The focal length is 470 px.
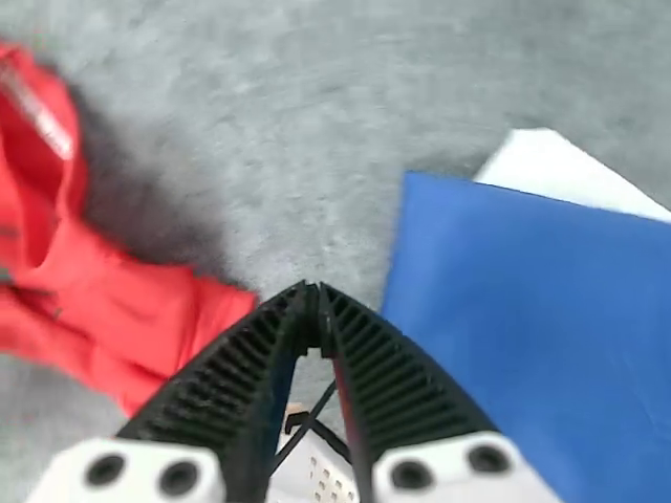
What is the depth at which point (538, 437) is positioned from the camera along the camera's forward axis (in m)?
0.253

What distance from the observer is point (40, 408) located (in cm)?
29.5

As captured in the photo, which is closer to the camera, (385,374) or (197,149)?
(385,374)

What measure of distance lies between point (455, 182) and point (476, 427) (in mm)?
173

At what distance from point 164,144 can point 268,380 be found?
0.629 ft

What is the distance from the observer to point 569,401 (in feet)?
0.819

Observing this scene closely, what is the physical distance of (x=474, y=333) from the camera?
249 mm

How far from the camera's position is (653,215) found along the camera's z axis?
24.8cm

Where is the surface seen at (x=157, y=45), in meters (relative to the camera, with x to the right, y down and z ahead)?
(-0.087, -0.101, 0.243)

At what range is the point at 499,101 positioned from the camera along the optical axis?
247mm

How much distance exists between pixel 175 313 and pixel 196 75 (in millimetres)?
123

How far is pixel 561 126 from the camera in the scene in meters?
0.249

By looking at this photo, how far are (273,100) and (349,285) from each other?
0.359 ft

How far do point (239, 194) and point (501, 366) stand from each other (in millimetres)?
167

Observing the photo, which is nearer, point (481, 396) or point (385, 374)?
point (385, 374)

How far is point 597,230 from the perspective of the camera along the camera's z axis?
0.767 ft

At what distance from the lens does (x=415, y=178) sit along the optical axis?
250 millimetres

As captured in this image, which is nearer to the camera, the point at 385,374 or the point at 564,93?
the point at 385,374

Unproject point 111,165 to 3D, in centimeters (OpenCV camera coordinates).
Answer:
(-11.8, -4.3, 25.8)

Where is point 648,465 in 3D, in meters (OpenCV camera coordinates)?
(0.170, 0.118, 0.251)

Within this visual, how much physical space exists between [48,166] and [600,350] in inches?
11.90
